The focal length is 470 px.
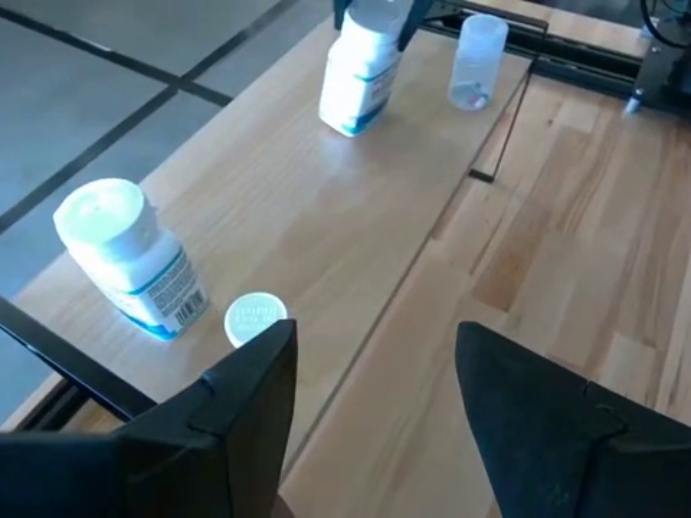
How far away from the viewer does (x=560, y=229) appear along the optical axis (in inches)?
18.82

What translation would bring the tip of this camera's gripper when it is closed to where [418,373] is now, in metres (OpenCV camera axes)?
(0.052, 0.077, 0.284)

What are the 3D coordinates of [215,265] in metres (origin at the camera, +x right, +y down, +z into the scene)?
(-0.079, 0.004, 0.283)

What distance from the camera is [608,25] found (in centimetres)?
68.9

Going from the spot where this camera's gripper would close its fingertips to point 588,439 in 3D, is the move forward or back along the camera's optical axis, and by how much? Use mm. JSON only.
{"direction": "back", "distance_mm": 50}

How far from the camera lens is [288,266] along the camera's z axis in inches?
11.06

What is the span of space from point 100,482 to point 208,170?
31.8 cm

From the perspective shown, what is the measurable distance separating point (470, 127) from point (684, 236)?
0.288 metres

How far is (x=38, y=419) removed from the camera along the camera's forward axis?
1.202 feet

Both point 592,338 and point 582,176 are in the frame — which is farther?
point 582,176

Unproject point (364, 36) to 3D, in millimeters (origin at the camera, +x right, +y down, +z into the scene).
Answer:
(12, -137, 287)

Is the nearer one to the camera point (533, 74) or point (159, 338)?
point (159, 338)

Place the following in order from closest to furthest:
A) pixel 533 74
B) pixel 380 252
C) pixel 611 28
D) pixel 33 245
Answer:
pixel 380 252 → pixel 533 74 → pixel 611 28 → pixel 33 245

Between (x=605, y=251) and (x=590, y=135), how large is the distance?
0.175 meters

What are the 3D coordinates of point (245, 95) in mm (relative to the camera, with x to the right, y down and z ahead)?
(-82, -134, 382)

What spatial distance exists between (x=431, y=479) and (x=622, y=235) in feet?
1.031

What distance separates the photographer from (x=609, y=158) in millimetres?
535

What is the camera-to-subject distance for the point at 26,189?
5.526 ft

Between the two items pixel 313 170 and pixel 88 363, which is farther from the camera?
pixel 313 170

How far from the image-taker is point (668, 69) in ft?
1.916

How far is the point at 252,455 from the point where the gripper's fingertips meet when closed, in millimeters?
48

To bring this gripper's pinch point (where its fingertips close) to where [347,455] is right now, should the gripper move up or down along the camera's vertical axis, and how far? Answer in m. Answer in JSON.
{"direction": "down", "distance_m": 0.131}

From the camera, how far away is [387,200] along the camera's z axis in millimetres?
310

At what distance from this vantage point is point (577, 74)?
0.608 metres

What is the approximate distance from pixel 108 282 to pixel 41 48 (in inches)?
103.36

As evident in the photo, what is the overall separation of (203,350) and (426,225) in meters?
0.153

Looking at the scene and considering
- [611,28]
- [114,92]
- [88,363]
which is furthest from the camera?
[114,92]
